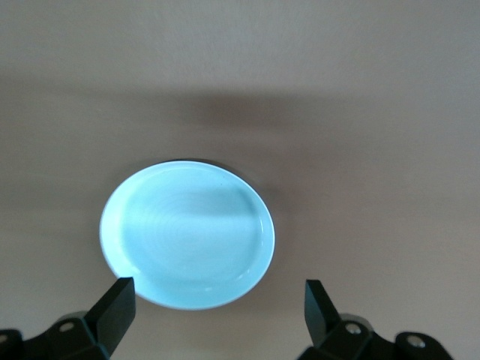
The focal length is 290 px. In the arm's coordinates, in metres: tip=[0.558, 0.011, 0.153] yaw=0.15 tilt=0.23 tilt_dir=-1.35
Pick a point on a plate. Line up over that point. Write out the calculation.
Plate: at (187, 244)
Spot straight below the gripper: (227, 190)
Offset right in the picture ≈ -0.046 m
Offset up in the picture ≈ -0.066 m
Picture right, in the arm's axes = (cos(yaw), sin(yaw)) = (cos(0.15), sin(0.15)) = (0.989, 0.149)
Picture up, in the arm's axes = (-sin(yaw), cos(yaw)) = (-0.149, 0.989)
Move = offset right · picture right + offset up · picture up = -0.046 · (0.989, 0.149) + (-0.066) · (-0.149, 0.989) = (-0.036, -0.072) m
New position = tip + move = (0.558, 0.011) + (-0.036, -0.072) = (0.522, -0.061) m
Length of the move = √((-0.036)² + (-0.072)²) = 0.080 m
Lined up to begin with (within 0.02 m)? 0.080 ≥ 0.02, so no
